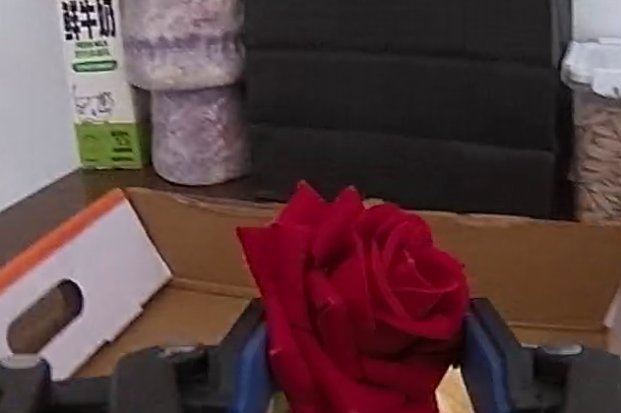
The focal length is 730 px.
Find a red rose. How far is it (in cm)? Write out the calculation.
Location: (365, 309)
Edge pixels: (269, 337), (468, 289)
Size in the image = √((468 - 269)² + (337 - 289)²) = 205 px
Physical size ≈ 3.6 cm
Depth = focal length × physical size / size in the image = 730 × 3.6 / 205 = 12.8 cm
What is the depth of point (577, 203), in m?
0.54
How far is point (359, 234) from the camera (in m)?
0.14
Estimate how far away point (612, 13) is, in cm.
59.2
